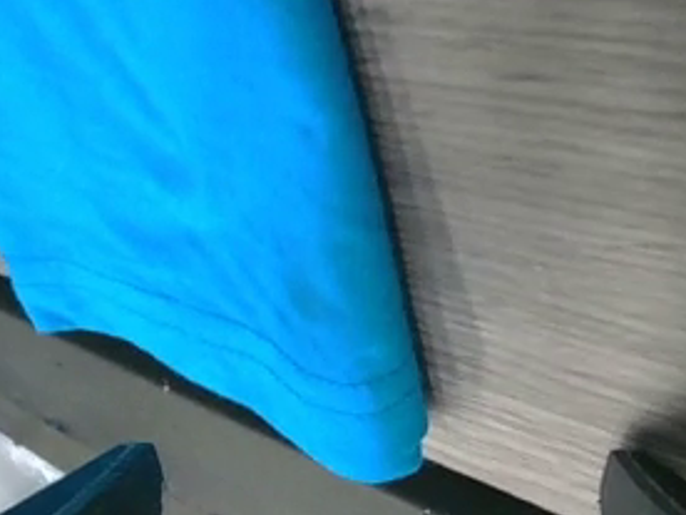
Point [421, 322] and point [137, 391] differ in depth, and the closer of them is point [421, 322].
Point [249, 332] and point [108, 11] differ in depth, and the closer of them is point [108, 11].
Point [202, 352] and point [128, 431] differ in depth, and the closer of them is point [202, 352].
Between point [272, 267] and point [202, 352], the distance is 44mm.
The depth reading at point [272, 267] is 161mm.
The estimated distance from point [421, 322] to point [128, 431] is 177mm.
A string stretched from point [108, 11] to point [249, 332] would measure 61mm.
